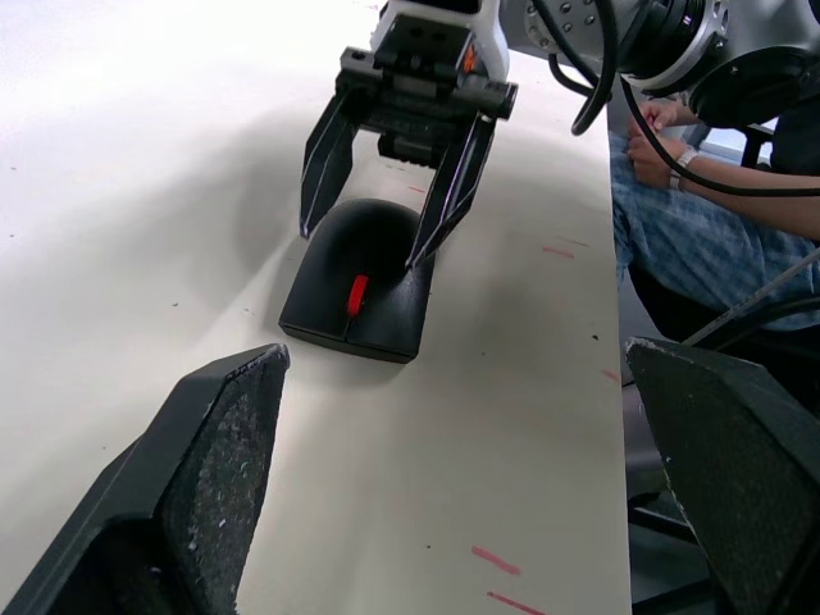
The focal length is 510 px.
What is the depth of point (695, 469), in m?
0.08
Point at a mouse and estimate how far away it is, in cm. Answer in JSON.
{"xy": [354, 301], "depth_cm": 20.0}
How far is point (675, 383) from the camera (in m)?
0.09
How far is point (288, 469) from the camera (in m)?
0.17
